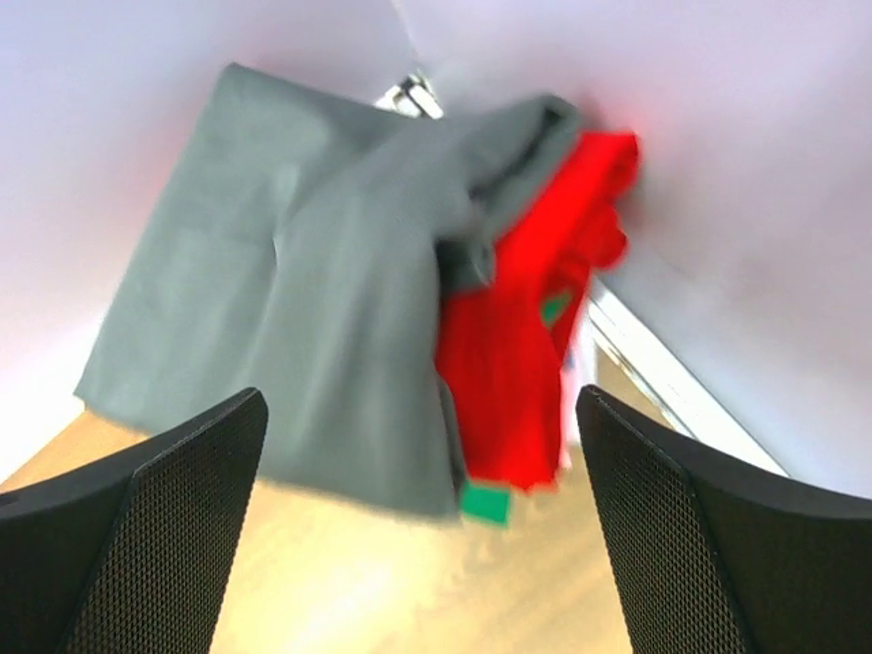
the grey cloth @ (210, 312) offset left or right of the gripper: left 10.7cm
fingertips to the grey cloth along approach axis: 9.7cm
